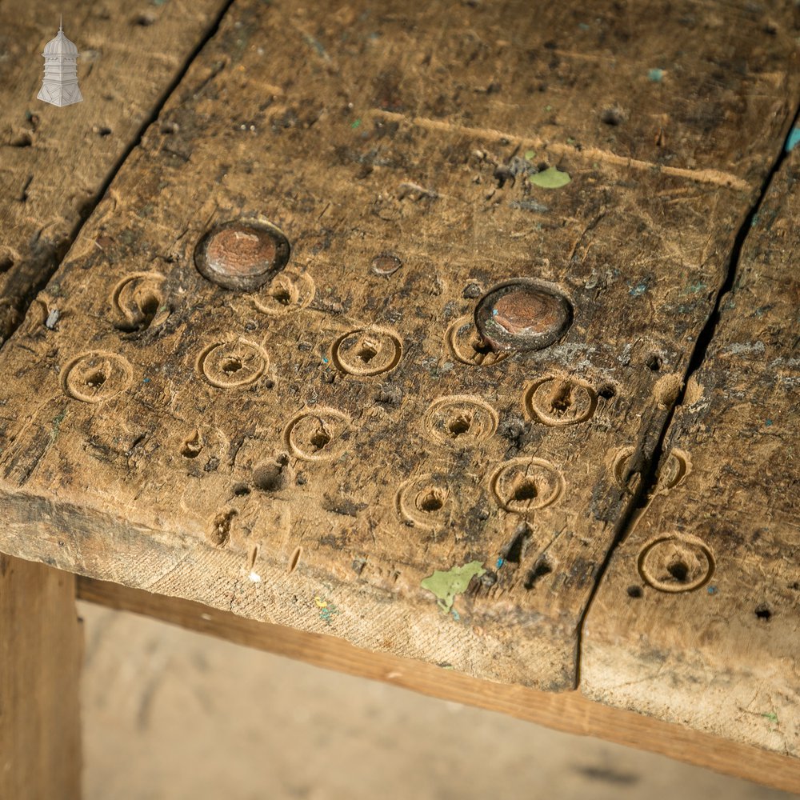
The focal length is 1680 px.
depth of the round rusty metal bolt seen at (242, 254)
52.3 centimeters

From where this photo was taken, how far away is pixel (794, 221)?
52.1 centimeters

Compute the norm of the vector from pixel (794, 221) to the round rusty metal bolt seen at (242, 254).
17.2 centimeters

Depth to pixel (343, 322), please.
50.9 centimeters

how far is it pixel (797, 326) to pixel (343, 322)
13.5 centimeters

Distance of pixel (797, 326) from the lens?
49.5 centimeters

From the camera, how far is pixel (194, 142)?
55.2 centimeters

